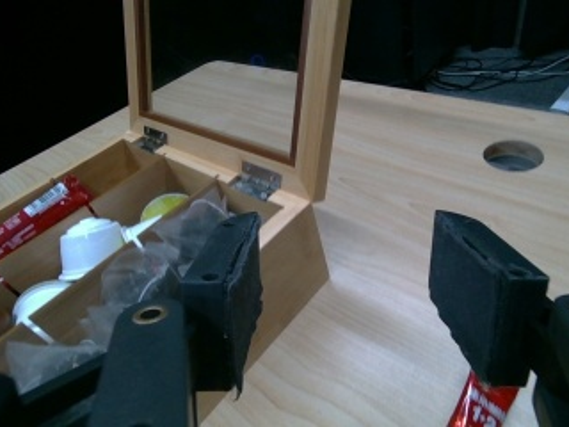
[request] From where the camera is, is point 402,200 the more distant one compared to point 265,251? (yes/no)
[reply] Yes.
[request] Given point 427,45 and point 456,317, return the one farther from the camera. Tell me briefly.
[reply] Farther: point 427,45
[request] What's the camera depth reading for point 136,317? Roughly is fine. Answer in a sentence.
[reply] That's 7 centimetres.
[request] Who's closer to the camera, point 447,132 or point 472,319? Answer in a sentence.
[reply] Point 472,319 is in front.
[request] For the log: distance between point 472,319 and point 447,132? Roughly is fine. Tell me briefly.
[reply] Best guess: 35 centimetres.
